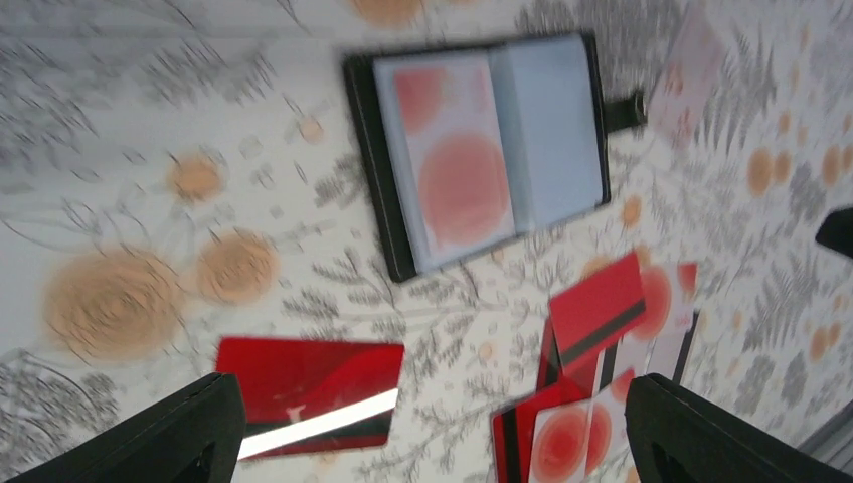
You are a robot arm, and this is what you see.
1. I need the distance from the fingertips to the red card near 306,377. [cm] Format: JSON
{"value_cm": 12}
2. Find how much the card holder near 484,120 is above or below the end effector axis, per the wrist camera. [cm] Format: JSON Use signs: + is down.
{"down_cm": -3}
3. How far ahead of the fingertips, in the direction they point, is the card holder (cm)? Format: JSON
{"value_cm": 15}
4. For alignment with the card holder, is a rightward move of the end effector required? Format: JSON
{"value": true}
